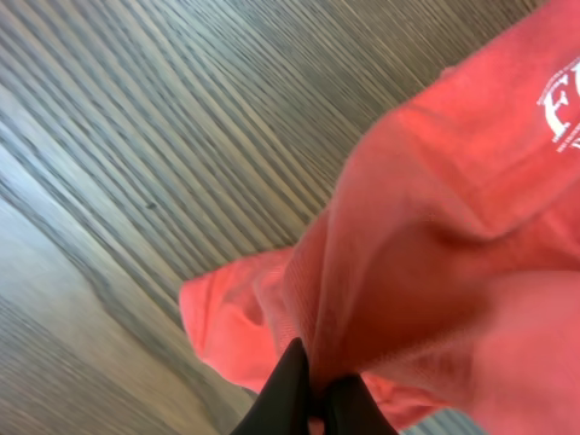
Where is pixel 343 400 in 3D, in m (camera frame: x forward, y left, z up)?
(0.063, -0.009, -0.030)

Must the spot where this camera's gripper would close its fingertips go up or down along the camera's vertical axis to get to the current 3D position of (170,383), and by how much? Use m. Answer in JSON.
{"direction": "down", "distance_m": 0.053}

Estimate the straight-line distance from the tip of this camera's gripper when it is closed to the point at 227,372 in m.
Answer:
0.118

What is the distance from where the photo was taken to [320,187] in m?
0.187

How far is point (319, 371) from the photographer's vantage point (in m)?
0.076

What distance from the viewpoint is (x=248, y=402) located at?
0.211 meters

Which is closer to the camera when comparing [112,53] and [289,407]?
[289,407]

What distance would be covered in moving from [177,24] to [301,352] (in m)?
0.152

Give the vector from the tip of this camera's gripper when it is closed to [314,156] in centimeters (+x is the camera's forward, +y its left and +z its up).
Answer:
(8.9, -0.6, 6.3)

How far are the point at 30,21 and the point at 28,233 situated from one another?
9.4 cm

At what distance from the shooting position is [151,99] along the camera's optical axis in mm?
180

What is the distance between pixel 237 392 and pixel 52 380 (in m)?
0.094

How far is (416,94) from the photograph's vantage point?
0.581ft

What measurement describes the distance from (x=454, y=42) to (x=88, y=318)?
0.219m

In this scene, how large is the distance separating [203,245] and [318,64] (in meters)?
0.100

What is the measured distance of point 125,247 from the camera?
7.62 inches

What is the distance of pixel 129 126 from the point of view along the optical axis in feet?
0.597

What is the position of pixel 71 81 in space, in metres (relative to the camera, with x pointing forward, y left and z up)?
(0.178, 0.095, 0.060)

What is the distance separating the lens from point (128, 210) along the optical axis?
190 millimetres

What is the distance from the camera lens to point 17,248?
0.637ft

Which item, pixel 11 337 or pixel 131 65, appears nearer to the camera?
pixel 131 65

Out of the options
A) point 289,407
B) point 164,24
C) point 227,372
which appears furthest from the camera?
point 227,372

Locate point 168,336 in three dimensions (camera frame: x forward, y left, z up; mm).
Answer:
(203, 61, -60)

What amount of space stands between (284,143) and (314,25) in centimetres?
5.3

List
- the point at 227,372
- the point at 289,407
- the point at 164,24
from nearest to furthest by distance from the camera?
the point at 289,407 → the point at 164,24 → the point at 227,372

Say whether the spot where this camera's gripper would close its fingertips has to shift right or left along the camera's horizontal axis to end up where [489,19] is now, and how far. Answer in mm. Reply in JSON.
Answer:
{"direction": "right", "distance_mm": 84}

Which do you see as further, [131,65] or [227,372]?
[227,372]
